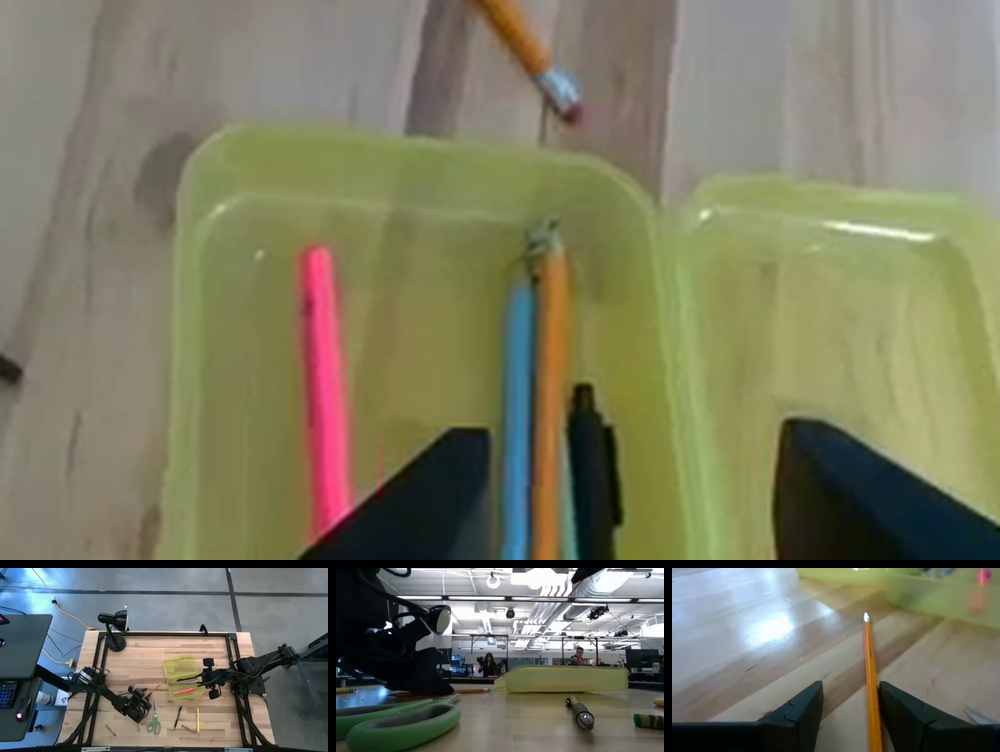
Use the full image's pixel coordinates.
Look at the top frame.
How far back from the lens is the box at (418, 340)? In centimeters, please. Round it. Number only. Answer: 35
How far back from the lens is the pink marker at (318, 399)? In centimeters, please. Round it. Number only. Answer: 33
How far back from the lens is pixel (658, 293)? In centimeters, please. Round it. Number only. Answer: 36
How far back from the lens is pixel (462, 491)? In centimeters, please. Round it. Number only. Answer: 9
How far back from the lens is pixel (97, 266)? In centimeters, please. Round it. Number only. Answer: 34
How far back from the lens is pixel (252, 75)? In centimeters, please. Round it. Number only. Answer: 37
